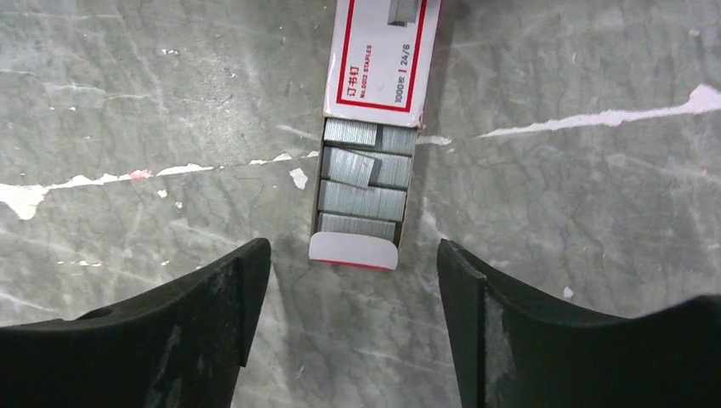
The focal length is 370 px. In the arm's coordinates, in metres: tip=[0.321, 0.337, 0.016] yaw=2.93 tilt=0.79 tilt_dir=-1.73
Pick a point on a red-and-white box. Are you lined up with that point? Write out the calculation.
Red-and-white box: pixel (383, 37)
Going straight down, the gripper lands at: (352, 248)
Gap right in the picture ≈ 0.012 m
Gap up in the picture ≈ 0.078 m
Picture right, in the arm's axes = (cos(yaw), sin(yaw)) = (cos(2.93), sin(2.93)) = (-0.978, 0.210)
Picture up, in the arm's axes = (-sin(yaw), cos(yaw)) = (-0.210, -0.978)
Move = gap right × picture right + gap up × picture up = 0.012 × (-0.978, 0.210) + 0.078 × (-0.210, -0.978) = (-0.028, -0.074) m
New position = tip + move = (0.321, 0.337) + (-0.028, -0.074) = (0.293, 0.263) m
Length of the move = √((-0.028)² + (-0.074)²) = 0.079 m
Lined up (within 0.02 m)? 0.079 ≥ 0.02, so no
